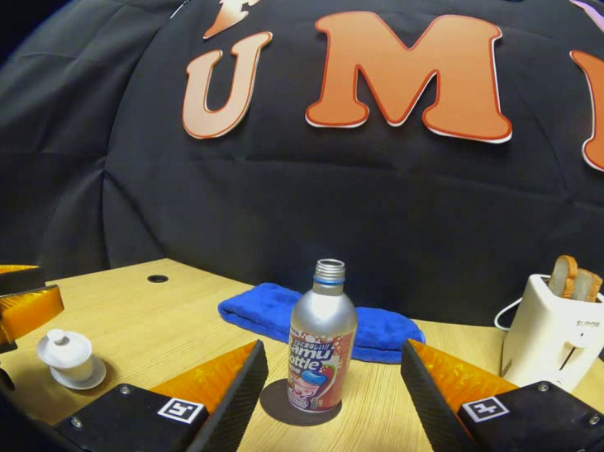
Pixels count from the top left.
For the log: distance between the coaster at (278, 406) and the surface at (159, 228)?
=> A straight line from the coaster at (278, 406) to the surface at (159, 228) would be 65.8 cm long.
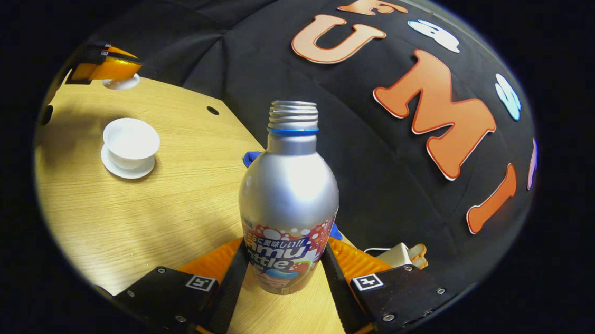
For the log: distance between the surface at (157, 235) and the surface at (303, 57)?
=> A straight line from the surface at (157, 235) to the surface at (303, 57) would be 66.4 cm long.
